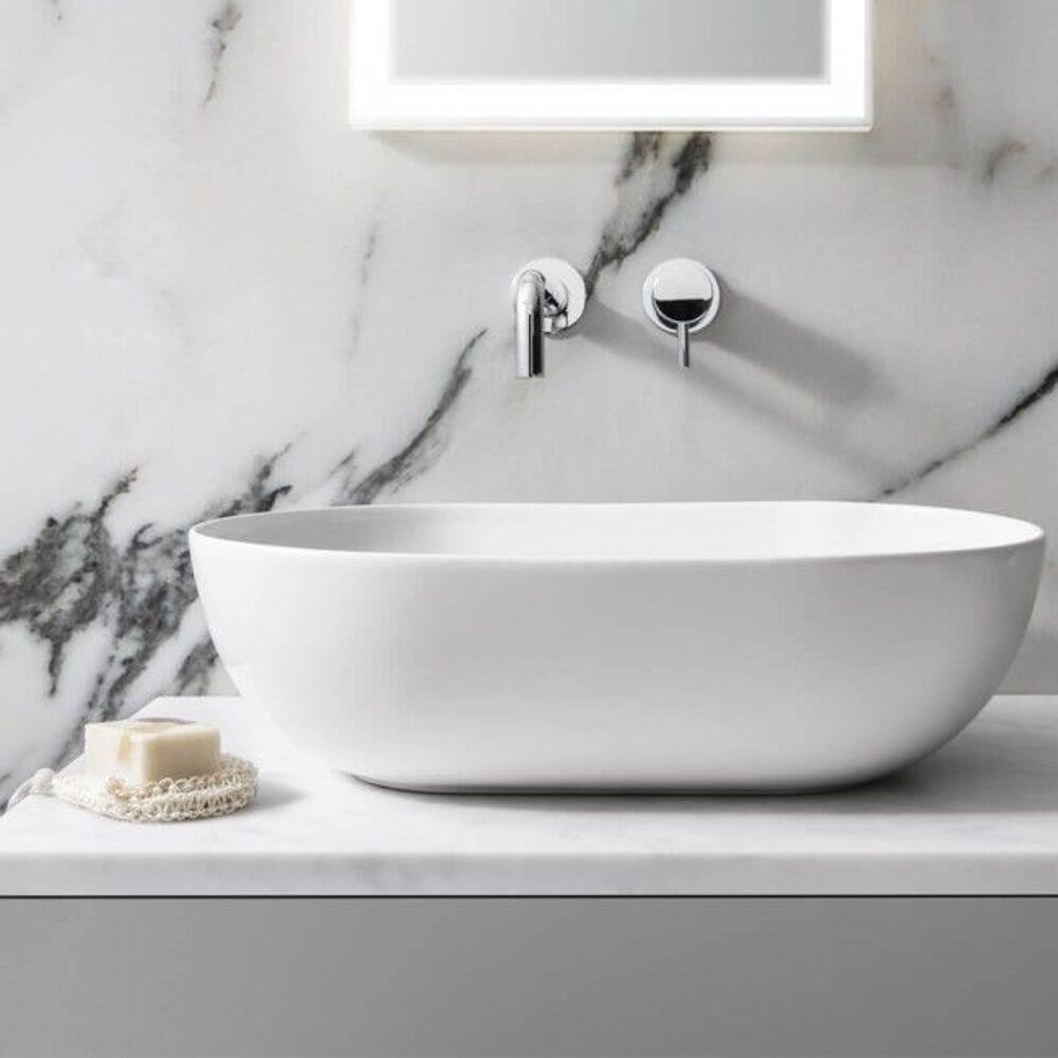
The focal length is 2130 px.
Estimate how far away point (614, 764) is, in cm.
131.1
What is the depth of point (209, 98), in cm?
168.0
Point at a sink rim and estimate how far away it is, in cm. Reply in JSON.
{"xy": [586, 559], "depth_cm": 137.1}
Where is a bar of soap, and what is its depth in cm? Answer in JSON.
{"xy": [150, 749], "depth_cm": 132.9}
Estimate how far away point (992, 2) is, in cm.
166.3
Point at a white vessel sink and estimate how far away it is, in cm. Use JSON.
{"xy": [620, 640], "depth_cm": 127.0}
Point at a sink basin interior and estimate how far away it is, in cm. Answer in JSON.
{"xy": [632, 529], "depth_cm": 162.3}
